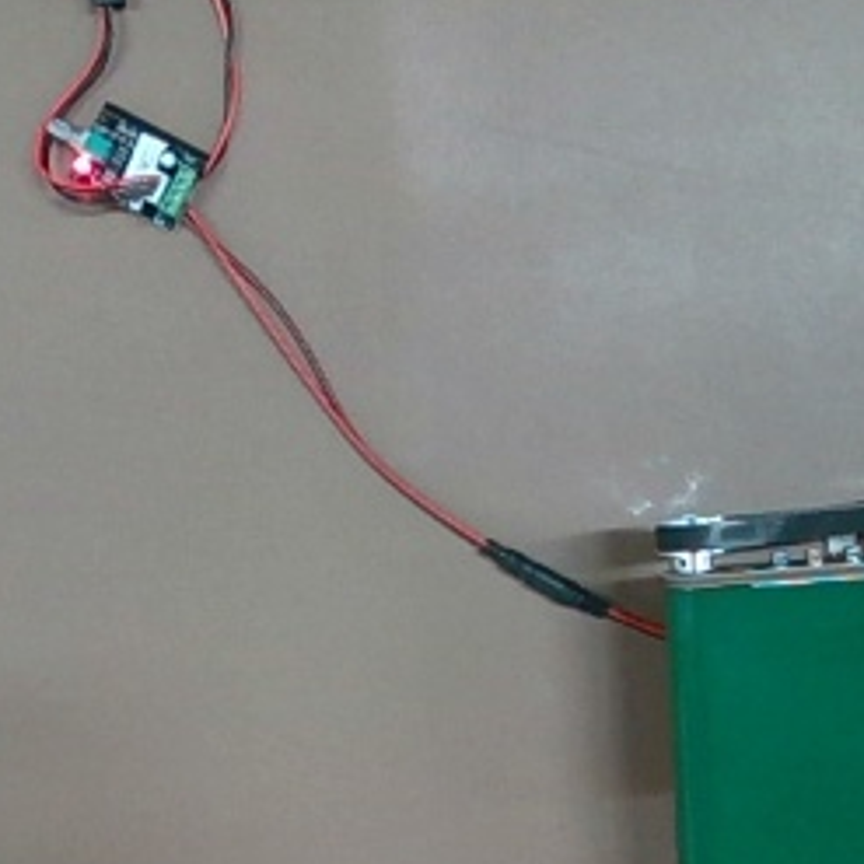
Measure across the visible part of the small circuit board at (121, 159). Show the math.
True size: about 4.9 cm
Edge pixels: (82, 140), (189, 193)
Size in the image = sqrt((189 - 82)^2 + (193 - 140)^2) = 119 px
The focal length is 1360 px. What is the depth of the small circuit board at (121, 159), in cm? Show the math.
Depth = focal length * true size / size in the image = 1360 * 4.9 / 119 = 56.0 cm
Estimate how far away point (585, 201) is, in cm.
56.8
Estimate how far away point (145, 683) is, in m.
0.59
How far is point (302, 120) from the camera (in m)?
0.56
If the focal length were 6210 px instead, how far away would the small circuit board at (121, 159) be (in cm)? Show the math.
Depth = focal length * true size / size in the image = 6210 * 4.9 / 119 = 255.7 cm
